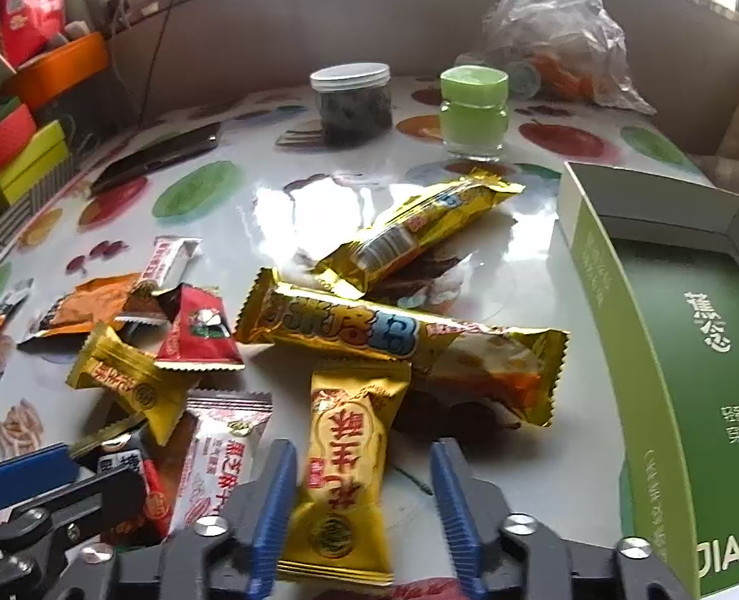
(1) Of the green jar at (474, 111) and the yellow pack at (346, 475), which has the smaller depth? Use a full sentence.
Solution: Between the green jar at (474, 111) and the yellow pack at (346, 475), the one that comes first in depth is the yellow pack.
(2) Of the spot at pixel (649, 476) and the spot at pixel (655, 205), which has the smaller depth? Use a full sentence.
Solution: Between the spot at pixel (649, 476) and the spot at pixel (655, 205), the one that comes first in depth is the spot at pixel (649, 476).
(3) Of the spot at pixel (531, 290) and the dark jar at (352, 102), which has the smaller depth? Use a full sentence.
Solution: Between the spot at pixel (531, 290) and the dark jar at (352, 102), the one that comes first in depth is the spot at pixel (531, 290).
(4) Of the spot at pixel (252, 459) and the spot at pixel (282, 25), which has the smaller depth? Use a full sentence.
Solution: Between the spot at pixel (252, 459) and the spot at pixel (282, 25), the one that comes first in depth is the spot at pixel (252, 459).
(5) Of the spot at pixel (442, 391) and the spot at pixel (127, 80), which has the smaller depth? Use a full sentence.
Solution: Between the spot at pixel (442, 391) and the spot at pixel (127, 80), the one that comes first in depth is the spot at pixel (442, 391).
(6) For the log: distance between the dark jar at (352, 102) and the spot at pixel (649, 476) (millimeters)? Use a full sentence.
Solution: A string stretched from the dark jar at (352, 102) to the spot at pixel (649, 476) would measure 330 millimeters.
